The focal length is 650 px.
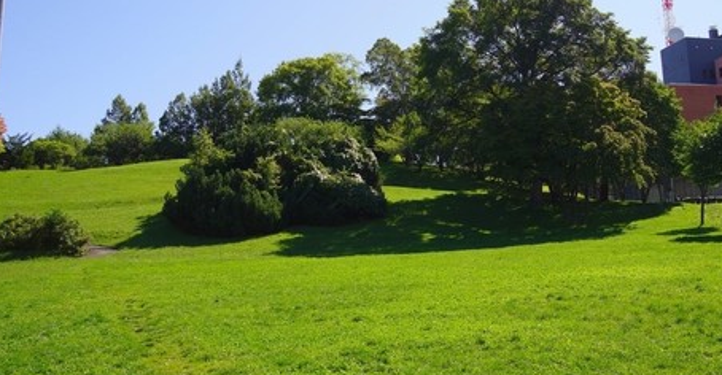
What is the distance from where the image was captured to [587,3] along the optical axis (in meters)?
42.6

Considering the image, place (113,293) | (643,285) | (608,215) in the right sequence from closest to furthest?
(643,285), (113,293), (608,215)

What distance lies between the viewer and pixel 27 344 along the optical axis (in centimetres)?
1201

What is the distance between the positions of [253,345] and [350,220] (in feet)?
94.5

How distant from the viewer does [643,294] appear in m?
12.3

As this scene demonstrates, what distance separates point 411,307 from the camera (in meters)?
12.9

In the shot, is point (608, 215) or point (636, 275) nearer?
point (636, 275)

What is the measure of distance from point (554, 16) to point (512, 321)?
116 feet

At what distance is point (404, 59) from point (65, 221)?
172ft

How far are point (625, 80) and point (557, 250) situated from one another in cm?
2644

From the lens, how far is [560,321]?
10754 mm

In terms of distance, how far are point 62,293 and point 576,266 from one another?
45.9ft

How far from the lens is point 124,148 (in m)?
76.1

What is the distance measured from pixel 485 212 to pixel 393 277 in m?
27.1

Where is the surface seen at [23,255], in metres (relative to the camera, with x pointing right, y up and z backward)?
(-15.54, -3.10, -31.15)

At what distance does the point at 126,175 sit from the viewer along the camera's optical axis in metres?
53.7

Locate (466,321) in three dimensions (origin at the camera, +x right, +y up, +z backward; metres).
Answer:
(1.84, -2.33, -11.31)

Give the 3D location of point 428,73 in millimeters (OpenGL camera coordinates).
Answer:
(4760, 7974, -45545)

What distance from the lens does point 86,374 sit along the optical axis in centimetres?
997

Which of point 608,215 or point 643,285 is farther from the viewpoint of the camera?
point 608,215

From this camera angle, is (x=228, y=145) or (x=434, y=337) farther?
(x=228, y=145)

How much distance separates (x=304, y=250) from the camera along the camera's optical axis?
31.2m

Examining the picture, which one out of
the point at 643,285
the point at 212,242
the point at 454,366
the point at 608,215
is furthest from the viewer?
the point at 608,215
